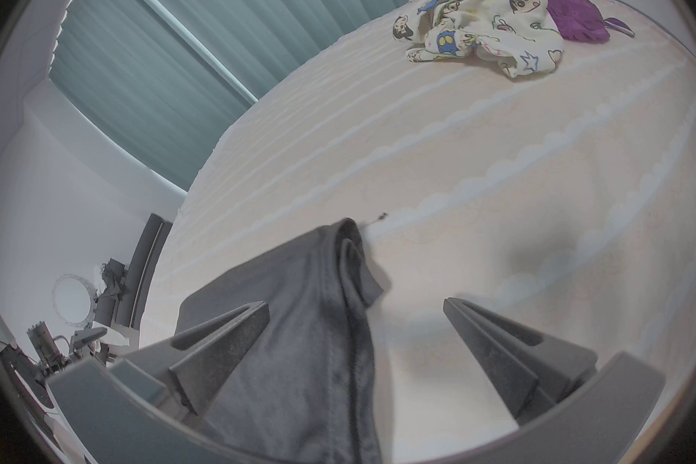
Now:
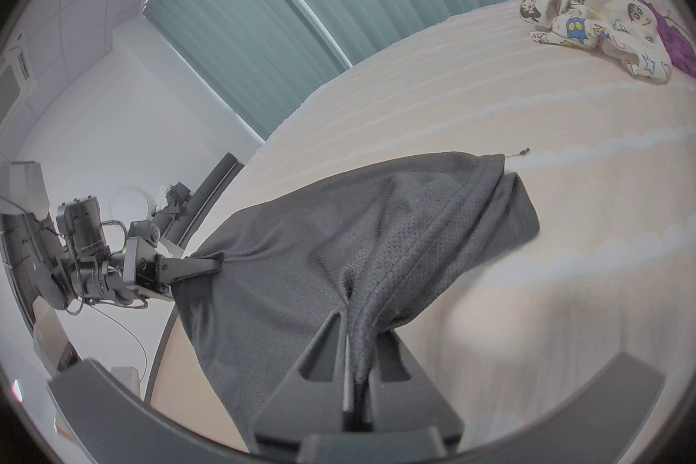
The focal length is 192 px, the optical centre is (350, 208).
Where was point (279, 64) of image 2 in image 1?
[185, 109]
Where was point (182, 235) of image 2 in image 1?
[131, 315]
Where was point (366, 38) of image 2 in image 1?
[265, 69]
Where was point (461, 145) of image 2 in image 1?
[334, 213]
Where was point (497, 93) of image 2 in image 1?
[366, 143]
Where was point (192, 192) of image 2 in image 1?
[127, 266]
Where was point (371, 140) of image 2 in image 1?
[269, 208]
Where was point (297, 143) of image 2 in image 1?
[211, 206]
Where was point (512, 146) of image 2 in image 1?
[373, 210]
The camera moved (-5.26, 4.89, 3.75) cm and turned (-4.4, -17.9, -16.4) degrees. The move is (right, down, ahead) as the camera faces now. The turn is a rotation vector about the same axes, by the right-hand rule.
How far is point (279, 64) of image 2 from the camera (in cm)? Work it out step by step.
Match in image 1: (185, 109)
Lens distortion: too large to triangulate
Estimated depth ≈ 146.3 cm
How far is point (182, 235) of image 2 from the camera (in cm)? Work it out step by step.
Match in image 1: (131, 315)
Lens distortion: too large to triangulate
Estimated depth ≈ 158.8 cm
